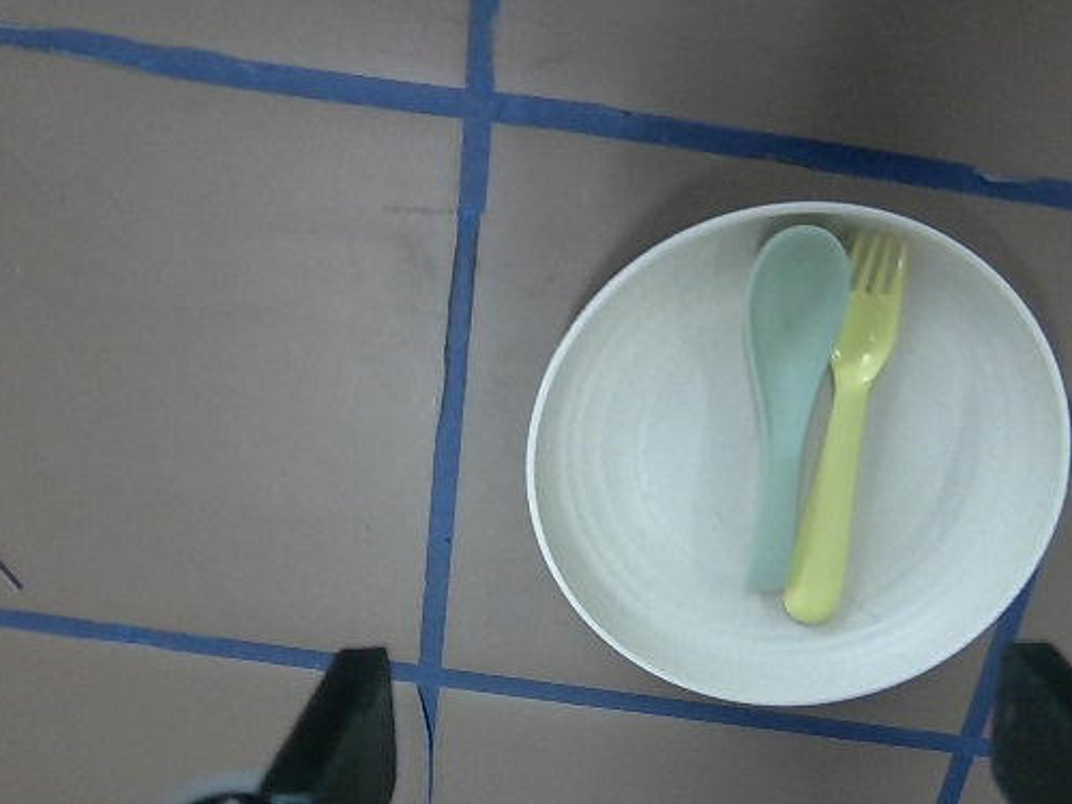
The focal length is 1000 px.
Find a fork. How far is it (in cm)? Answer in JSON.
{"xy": [867, 339], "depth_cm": 36.0}
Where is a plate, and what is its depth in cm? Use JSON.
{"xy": [642, 447], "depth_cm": 39.5}
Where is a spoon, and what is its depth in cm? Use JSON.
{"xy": [800, 277], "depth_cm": 35.2}
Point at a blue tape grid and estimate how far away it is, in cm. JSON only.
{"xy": [477, 103], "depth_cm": 34.6}
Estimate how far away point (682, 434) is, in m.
0.393
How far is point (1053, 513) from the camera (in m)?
0.373
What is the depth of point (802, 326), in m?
0.357
